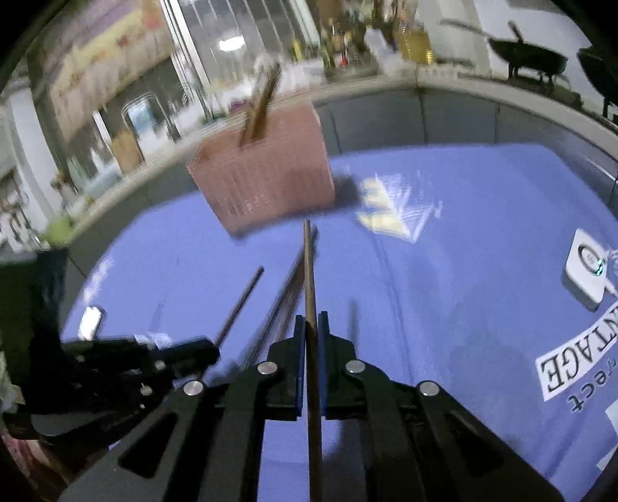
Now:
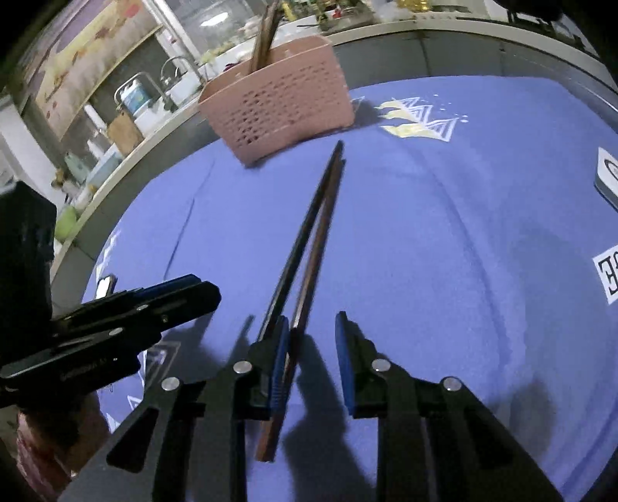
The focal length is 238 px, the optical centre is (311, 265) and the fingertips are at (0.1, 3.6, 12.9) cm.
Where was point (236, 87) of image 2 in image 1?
[226, 160]
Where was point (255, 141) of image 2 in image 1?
[239, 213]
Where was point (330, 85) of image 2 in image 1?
[313, 167]
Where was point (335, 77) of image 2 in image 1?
[318, 160]
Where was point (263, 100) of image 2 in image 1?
[249, 176]
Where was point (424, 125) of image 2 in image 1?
[398, 215]
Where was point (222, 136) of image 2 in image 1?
[211, 204]
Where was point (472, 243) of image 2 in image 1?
[408, 350]
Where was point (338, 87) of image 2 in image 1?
[322, 170]
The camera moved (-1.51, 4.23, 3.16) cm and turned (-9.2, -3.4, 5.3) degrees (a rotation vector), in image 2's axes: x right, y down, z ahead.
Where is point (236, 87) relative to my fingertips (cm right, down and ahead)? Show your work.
Same point in image 1: (226, 160)
Lens distortion: too large to triangulate
Depth by eye ≈ 18.8 cm
Right of the camera ≈ -7.8 cm
Down from the camera ≈ -18.5 cm
Offset = (right, down, depth) - fingertips = (-7.8, -18.5, 18.8) - (0.1, 3.6, 12.9) = (-7.9, -22.1, 5.9) cm
Between the fingers? no
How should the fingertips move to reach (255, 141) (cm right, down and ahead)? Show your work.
Same point in image 1: (239, 213)
Lens distortion: too large to triangulate
Depth by eye ≈ 24.7 cm
Right of the camera ≈ -6.6 cm
Down from the camera ≈ -14.5 cm
Offset = (right, down, depth) - fingertips = (-6.6, -14.5, 24.7) - (0.1, 3.6, 12.9) = (-6.7, -18.1, 11.8) cm
Between the fingers? no
